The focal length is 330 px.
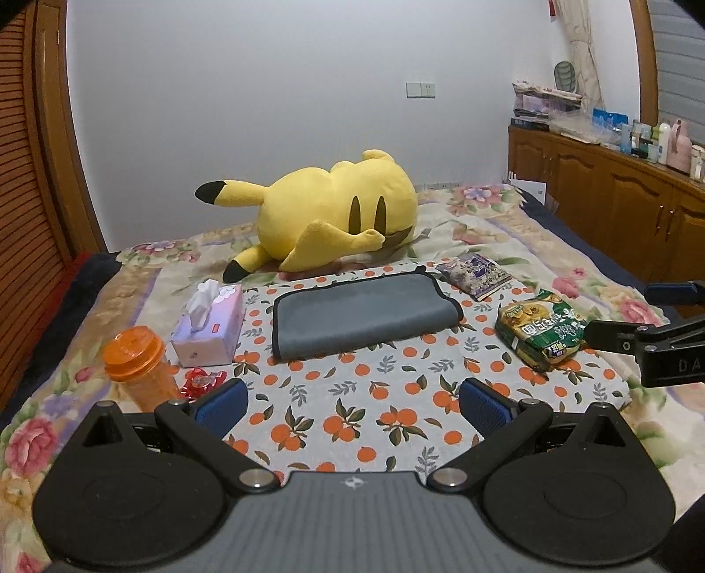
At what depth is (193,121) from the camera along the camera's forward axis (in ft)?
4.444

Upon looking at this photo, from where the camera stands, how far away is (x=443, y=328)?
1.660ft

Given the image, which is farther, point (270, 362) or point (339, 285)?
point (339, 285)

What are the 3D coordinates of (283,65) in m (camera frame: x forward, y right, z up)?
(1.306, -0.365, 1.222)

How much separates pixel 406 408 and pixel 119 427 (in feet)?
1.162

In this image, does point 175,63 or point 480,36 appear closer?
point 175,63

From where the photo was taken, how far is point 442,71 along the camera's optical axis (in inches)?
56.86

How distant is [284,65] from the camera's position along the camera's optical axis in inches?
51.41

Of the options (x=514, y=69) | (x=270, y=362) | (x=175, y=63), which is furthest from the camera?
(x=514, y=69)

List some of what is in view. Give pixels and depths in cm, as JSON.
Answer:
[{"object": "grey black-edged microfibre towel", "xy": [366, 314], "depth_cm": 52.7}, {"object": "orange-print cloth", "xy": [353, 410], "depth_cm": 39.1}]

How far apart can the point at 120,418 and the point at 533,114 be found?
2.074 m

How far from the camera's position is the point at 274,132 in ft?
4.900

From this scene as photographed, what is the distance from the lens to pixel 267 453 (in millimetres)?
342

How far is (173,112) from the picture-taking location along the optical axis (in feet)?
4.250

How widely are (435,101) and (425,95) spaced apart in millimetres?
66

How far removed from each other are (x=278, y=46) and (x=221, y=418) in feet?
5.892

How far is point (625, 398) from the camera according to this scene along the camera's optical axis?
338 mm

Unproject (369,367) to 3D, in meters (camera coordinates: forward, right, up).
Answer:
(0.452, 0.019, -0.086)
